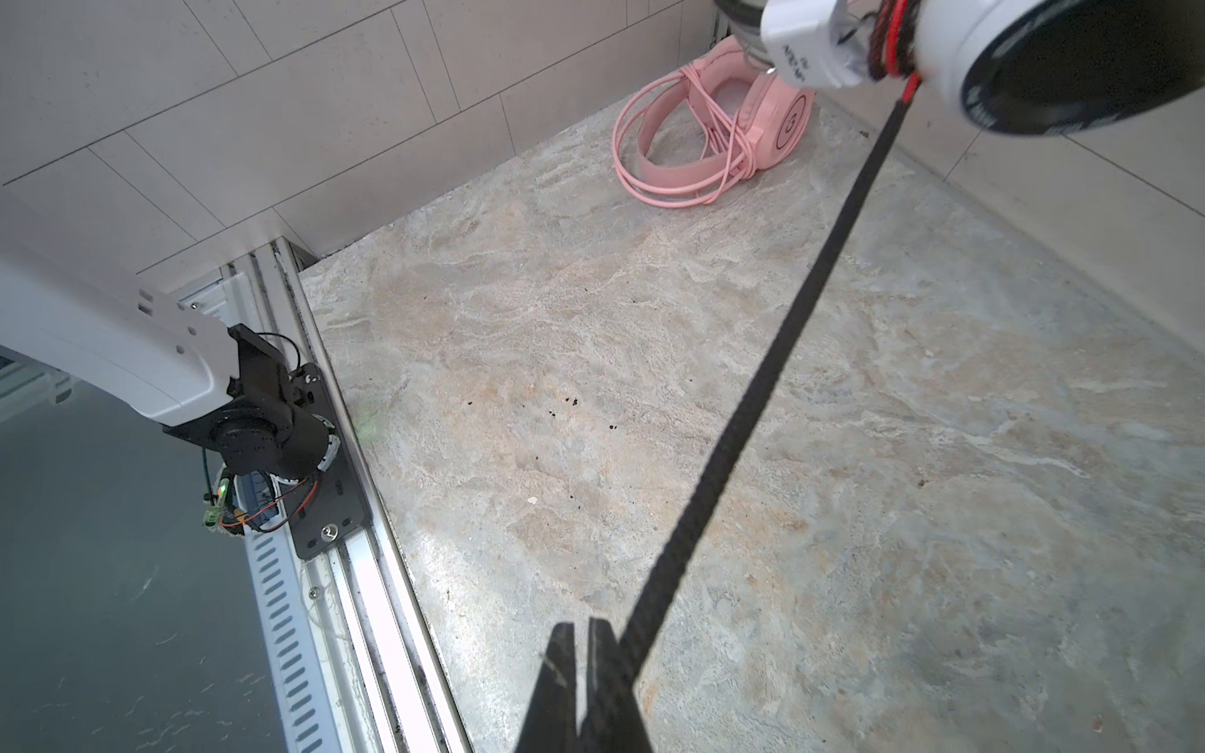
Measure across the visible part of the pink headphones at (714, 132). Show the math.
Actual span ≈ 16.1 cm
Edges: (677, 70), (742, 179)
Apparent span = √((742 − 677)² + (179 − 70)²) = 127 px
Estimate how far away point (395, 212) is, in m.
0.627
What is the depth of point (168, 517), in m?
0.434
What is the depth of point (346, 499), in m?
0.414
